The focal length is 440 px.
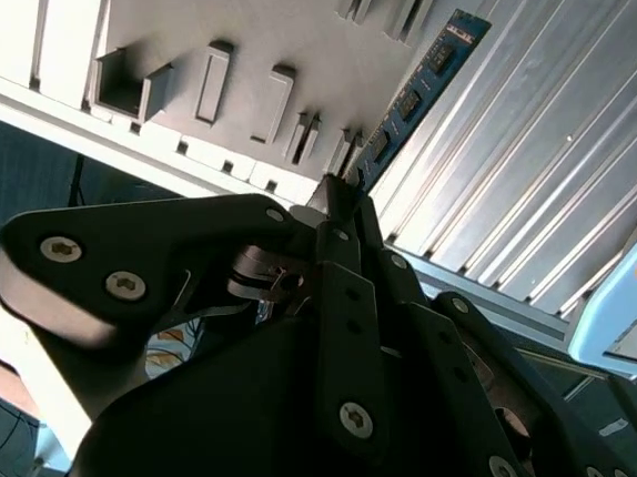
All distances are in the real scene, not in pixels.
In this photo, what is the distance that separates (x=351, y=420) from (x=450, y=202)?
0.334 metres

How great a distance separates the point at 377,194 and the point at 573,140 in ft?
0.517

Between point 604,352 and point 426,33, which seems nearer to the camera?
point 426,33

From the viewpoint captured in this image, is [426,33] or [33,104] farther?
[33,104]

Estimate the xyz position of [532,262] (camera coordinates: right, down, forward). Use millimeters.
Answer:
(198, 22, 409)

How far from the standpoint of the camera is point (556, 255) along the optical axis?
0.404 m

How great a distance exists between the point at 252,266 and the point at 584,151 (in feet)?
1.108

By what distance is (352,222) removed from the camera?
0.138 meters

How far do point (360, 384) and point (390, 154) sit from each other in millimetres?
95

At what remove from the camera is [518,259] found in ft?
1.340

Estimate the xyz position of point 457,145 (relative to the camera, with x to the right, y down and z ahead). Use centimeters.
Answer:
(11.0, -7.3, 35.0)

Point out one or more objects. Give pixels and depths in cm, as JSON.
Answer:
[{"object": "ribbed worktop", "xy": [535, 143], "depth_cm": 34.8}, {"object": "grey slotted tray", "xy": [236, 43], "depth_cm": 30.6}]

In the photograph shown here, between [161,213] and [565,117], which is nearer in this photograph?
[161,213]

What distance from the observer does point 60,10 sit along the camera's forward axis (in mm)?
302

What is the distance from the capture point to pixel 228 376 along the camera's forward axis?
7.1 cm

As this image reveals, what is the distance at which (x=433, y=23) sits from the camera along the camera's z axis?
11.84 inches

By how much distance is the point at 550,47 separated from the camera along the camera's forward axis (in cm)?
30.9

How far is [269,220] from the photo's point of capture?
0.114 metres
